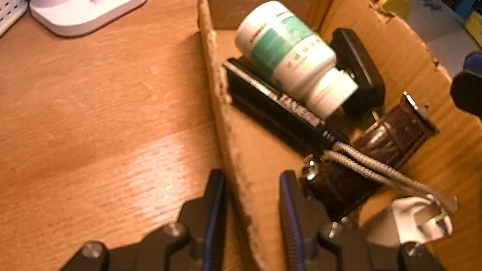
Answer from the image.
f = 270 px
- Give me a length estimate for the white pill bottle.
Options: 9.9 in | 5.4 in | 1.6 in | 3.0 in
- 3.0 in
- Let me know the depth of the long black case.
Options: 2.8 in | 12.0 in | 5.8 in | 1.4 in
- 5.8 in
- Can you see whether the white pill bottle or the brown leather strap is farther from the camera?
Options: the white pill bottle | the brown leather strap
- the white pill bottle
- Guess how far the black block is from the lens.
Options: 24.3 in | 15.7 in | 10.1 in | 6.5 in
- 6.5 in
